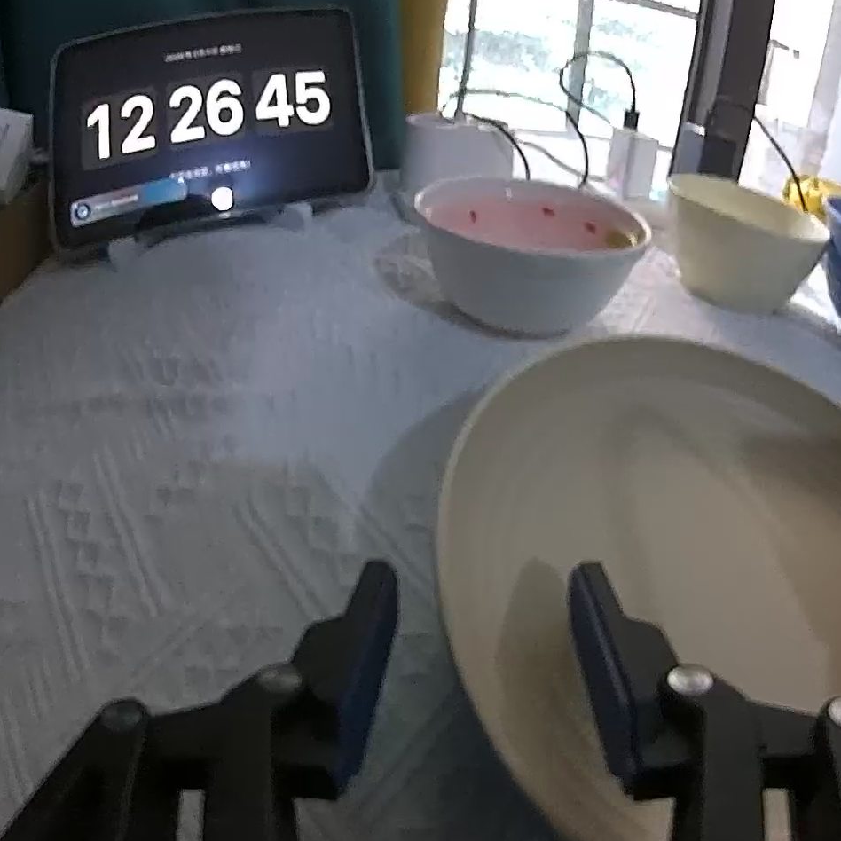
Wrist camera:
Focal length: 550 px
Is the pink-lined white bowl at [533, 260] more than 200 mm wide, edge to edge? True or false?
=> false
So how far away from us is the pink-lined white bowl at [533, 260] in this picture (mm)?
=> 216
